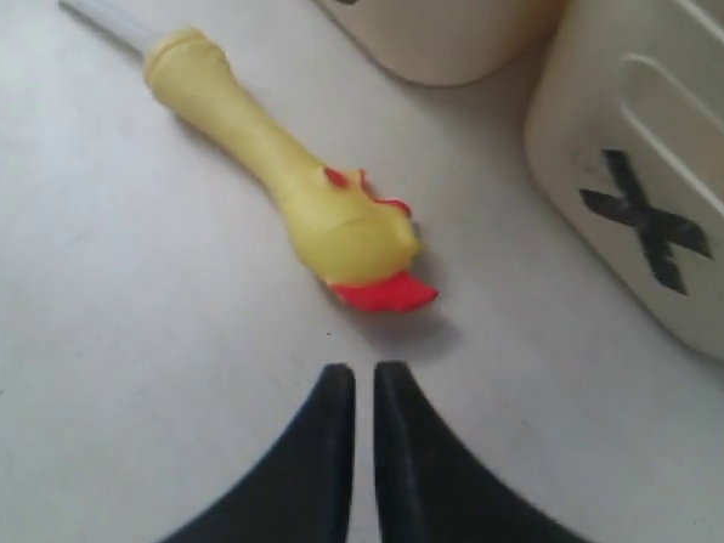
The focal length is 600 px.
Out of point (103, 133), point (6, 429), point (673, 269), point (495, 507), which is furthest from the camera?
point (103, 133)

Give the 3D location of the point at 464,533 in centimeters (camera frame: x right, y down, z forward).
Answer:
(1.1, 2.7, 6.4)

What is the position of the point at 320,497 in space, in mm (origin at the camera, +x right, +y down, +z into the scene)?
(-5, 27, 73)

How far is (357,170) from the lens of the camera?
0.279 m

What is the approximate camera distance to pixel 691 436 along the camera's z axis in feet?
0.834

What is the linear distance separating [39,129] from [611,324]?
285 mm

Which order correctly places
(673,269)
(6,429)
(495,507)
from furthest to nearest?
(6,429) → (673,269) → (495,507)

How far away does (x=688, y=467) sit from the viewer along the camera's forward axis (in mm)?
250

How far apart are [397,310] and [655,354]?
116mm

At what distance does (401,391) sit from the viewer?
4.02 inches

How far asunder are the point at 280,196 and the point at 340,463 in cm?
18.5

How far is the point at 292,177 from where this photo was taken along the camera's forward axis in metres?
0.257

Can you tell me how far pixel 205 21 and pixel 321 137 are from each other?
0.095 m

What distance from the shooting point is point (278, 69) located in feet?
1.011

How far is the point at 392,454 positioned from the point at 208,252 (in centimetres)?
20.4

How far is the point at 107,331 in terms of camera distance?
10.28 inches

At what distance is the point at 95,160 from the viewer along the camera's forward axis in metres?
0.287

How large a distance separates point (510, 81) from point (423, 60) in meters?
0.054

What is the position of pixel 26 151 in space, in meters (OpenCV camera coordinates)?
(-0.161, -0.058, 0.288)

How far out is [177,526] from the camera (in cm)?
23.9

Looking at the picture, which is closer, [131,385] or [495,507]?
[495,507]
